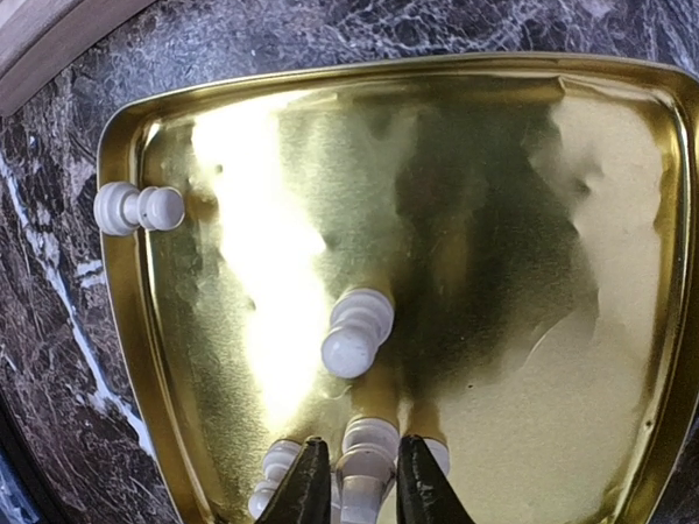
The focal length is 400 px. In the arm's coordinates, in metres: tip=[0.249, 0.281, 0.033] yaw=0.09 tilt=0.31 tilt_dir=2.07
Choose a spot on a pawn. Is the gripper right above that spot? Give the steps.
Pawn: pixel (122, 209)
Spot straight below the gripper: (366, 440)
Offset right in the image: about -0.069 m
Offset up in the image: about 0.063 m
Image right, in the arm's axes = (cos(yaw), sin(yaw)) = (cos(0.09), sin(0.09)) = (0.996, 0.090)
Image up, in the arm's axes = (-sin(yaw), cos(yaw)) = (-0.090, 0.996)
Move = offset right * image right + offset up * image up = -0.069 * (0.996, 0.090) + 0.063 * (-0.090, 0.996) = (-0.074, 0.057) m
New position = tip + move = (0.249, 0.281) + (-0.074, 0.057) = (0.175, 0.338) m
Length of the move = sqrt((-0.074)^2 + 0.057^2) = 0.093 m
Lined up (within 0.02 m)? 0.093 >= 0.02, so no
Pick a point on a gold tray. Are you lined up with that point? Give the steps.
Gold tray: pixel (529, 198)
Spot straight below the gripper: (366, 440)
Offset right in the image: about 0.040 m
Offset up in the image: about 0.065 m
Image right, in the arm's axes = (cos(yaw), sin(yaw)) = (cos(0.09), sin(0.09)) = (0.996, 0.090)
Image up, in the arm's axes = (-sin(yaw), cos(yaw)) = (-0.090, 0.996)
Move = offset right * image right + offset up * image up = 0.040 * (0.996, 0.090) + 0.065 * (-0.090, 0.996) = (0.034, 0.068) m
New position = tip + move = (0.249, 0.281) + (0.034, 0.068) = (0.283, 0.349) m
Length of the move = sqrt(0.034^2 + 0.068^2) = 0.076 m
Lined up (within 0.02 m)? 0.076 >= 0.02, so no
